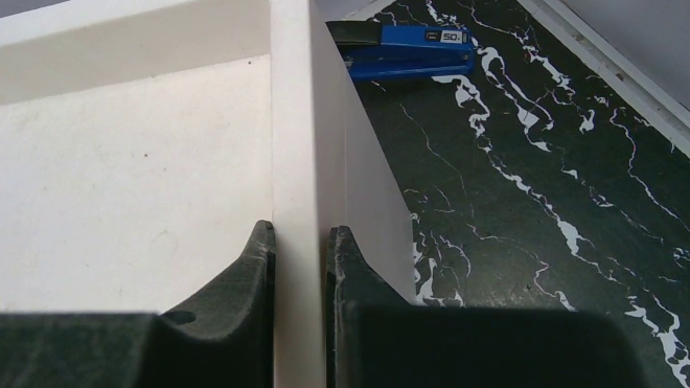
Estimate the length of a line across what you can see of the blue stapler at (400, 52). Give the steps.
True span ≈ 4.7 cm
Edges: (400, 26), (400, 77)
Span in pixels = 77 − 26 = 51 px
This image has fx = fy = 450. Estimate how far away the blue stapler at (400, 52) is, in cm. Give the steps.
Depth = focal length × true span ÷ span in pixels = 450 × 4.7 ÷ 51 = 41.5 cm
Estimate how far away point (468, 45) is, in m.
0.417
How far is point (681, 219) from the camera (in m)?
0.343
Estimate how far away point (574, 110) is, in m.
0.395
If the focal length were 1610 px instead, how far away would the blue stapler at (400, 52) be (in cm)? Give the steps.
Depth = focal length × true span ÷ span in pixels = 1610 × 4.7 ÷ 51 = 148.4 cm
